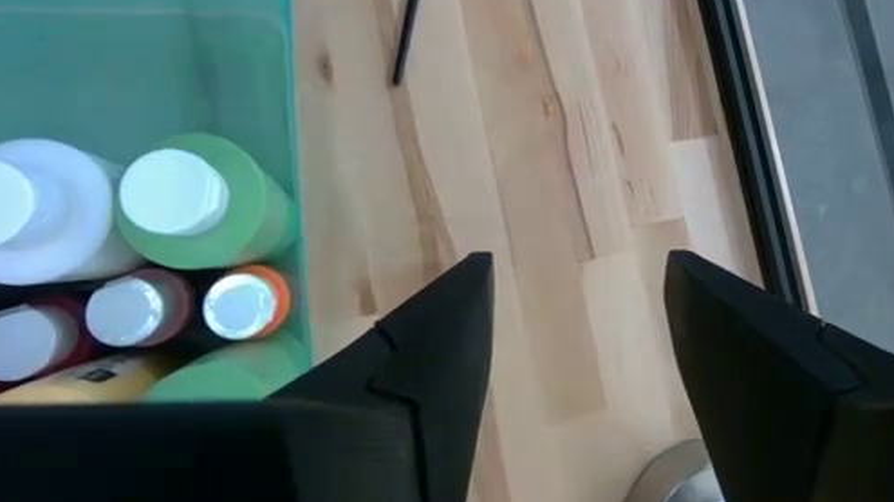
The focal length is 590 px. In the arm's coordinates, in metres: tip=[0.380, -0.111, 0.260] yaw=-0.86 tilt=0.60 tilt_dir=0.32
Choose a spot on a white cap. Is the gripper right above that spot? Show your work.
White cap: pixel (172, 188)
Where the gripper would land: (444, 289)
Error right in the picture ≈ -0.104 m
Error up in the picture ≈ 0.030 m
Picture right, in the arm's axes = (cos(yaw), sin(yaw)) = (cos(-0.86), sin(-0.86)) = (0.652, -0.758)
Picture up, in the arm's axes = (-sin(yaw), cos(yaw)) = (0.758, 0.652)
Move = error right × picture right + error up × picture up = -0.104 × (0.652, -0.758) + 0.030 × (0.758, 0.652) = (-0.045, 0.098) m
New position = tip + move = (0.380, -0.111) + (-0.045, 0.098) = (0.335, -0.013) m
Length of the move = √((-0.045)² + 0.098²) = 0.108 m
Lined up (within 0.02 m)? 0.108 ≥ 0.02, so no
